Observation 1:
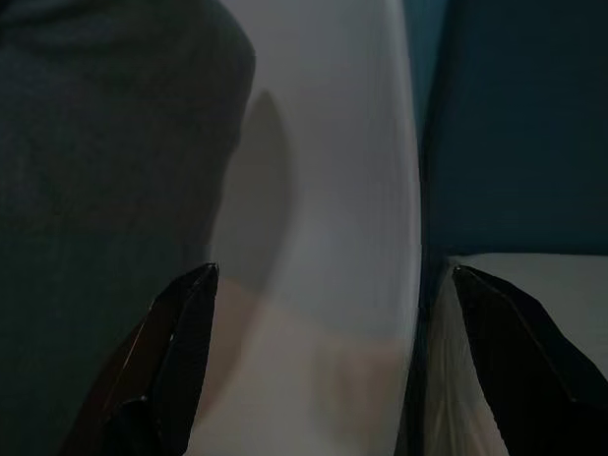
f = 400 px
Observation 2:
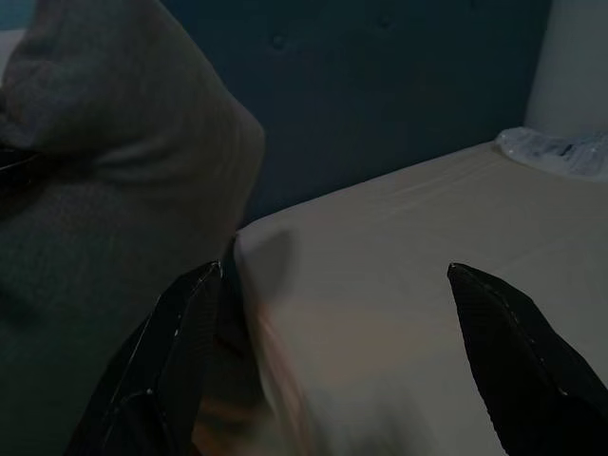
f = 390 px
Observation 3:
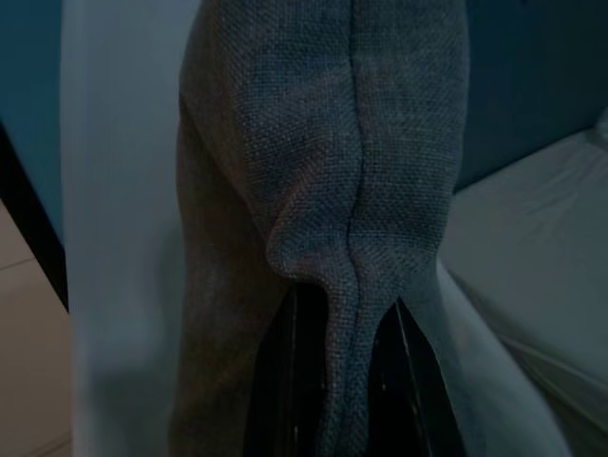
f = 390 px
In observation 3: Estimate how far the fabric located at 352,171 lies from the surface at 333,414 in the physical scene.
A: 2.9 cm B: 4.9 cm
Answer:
B
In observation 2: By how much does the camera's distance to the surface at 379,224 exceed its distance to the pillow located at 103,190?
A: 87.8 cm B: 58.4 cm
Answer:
B
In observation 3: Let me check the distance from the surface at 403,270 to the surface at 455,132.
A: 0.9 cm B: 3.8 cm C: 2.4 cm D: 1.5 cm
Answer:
B
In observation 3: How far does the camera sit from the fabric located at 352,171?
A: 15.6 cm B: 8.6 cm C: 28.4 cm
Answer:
B
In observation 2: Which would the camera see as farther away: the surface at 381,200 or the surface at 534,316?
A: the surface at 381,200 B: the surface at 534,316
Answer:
A
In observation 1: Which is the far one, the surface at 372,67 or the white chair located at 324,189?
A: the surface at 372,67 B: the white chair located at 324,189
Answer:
B
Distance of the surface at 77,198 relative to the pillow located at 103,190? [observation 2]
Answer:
1.4 cm
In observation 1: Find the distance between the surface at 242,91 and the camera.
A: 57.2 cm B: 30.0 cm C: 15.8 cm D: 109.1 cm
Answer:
B
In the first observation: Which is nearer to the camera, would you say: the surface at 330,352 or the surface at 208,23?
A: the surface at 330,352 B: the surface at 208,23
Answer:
B
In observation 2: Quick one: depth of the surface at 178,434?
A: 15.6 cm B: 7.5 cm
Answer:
B
